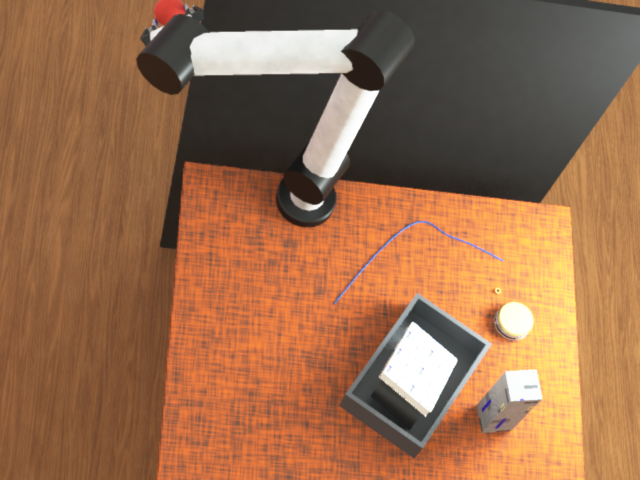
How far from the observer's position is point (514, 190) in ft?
11.741

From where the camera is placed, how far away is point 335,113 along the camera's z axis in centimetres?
281.0

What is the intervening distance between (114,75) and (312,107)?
1114 mm

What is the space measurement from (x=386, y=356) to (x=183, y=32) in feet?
2.960

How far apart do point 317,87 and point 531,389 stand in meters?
0.844

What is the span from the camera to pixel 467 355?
10.282ft

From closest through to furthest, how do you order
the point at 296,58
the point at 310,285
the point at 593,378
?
the point at 296,58 → the point at 310,285 → the point at 593,378

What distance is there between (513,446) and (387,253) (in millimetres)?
526

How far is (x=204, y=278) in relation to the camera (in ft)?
10.176

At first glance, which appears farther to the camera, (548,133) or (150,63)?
(548,133)

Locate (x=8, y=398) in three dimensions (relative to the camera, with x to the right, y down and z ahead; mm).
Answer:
(-826, 420, 3680)

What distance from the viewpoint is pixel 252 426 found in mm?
2972

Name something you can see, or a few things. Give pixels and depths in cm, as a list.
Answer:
- book (418, 368): 299.6 cm

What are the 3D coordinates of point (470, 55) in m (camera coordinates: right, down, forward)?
(0.329, -0.404, 3.034)

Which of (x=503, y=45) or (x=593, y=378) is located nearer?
(x=503, y=45)

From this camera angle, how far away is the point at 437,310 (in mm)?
3089

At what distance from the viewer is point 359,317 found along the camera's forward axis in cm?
312.9

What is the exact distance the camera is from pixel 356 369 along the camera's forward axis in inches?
120.99
